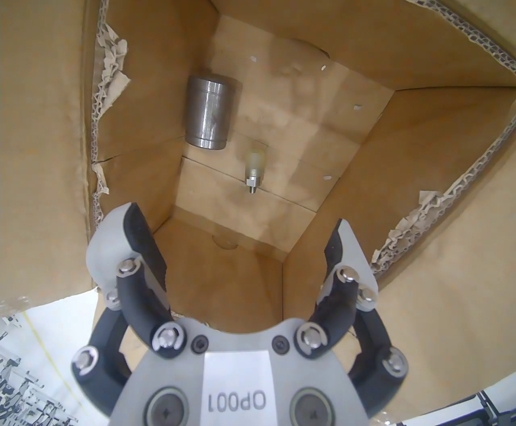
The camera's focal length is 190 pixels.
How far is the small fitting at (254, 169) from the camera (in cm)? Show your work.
Physical size ≈ 5.9 cm
Endpoints: (253, 193), (255, 151)
Size in pixels = √((255 - 253)² + (193 - 151)²) = 42 px
Distance from the camera = focal length × physical size / size in pixels = 190 × 5.9 / 42 = 26.7 cm
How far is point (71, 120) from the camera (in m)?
0.115
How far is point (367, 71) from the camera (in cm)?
19.4
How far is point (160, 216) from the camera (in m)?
0.288
